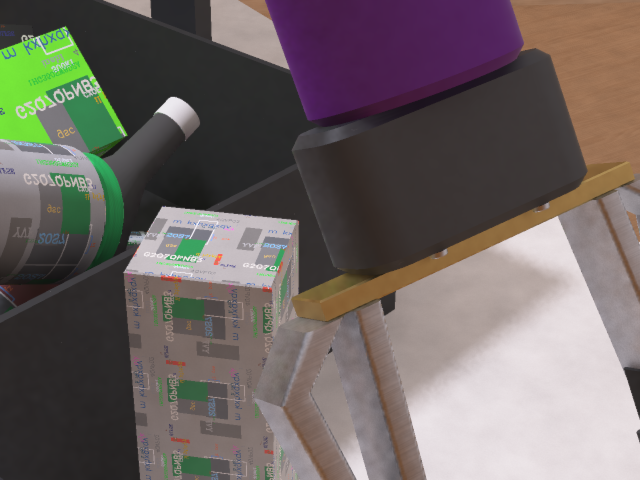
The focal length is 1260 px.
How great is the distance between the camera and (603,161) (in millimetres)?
2968

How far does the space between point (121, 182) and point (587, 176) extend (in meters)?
0.563

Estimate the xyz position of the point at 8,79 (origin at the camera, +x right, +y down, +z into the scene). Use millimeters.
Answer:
(-225, -116, 911)

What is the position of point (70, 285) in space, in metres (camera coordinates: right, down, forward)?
(-0.140, 0.025, 0.708)

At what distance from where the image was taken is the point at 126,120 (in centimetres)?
112.3

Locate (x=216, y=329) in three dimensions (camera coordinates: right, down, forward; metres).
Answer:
(-0.053, 0.046, 0.644)

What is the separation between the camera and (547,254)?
106.5 cm

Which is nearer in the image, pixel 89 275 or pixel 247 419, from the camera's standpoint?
pixel 247 419

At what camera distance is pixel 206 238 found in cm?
66.4

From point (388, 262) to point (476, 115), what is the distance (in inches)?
1.80

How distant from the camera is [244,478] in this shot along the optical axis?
0.693 meters

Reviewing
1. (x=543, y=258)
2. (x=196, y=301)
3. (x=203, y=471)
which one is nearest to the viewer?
(x=196, y=301)

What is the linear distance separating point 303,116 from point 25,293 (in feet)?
0.866

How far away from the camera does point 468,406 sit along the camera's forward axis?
2.920 feet

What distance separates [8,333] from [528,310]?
0.454 m

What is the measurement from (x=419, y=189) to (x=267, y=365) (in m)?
0.062

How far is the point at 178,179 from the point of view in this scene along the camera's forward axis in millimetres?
1106

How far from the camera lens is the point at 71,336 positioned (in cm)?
72.2

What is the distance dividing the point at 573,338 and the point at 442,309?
0.340 feet

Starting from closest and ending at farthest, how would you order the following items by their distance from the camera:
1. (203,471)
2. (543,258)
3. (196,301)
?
(196,301) → (203,471) → (543,258)

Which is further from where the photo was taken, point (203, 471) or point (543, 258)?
point (543, 258)

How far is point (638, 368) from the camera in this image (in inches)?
14.89

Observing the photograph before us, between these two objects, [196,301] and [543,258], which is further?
[543,258]
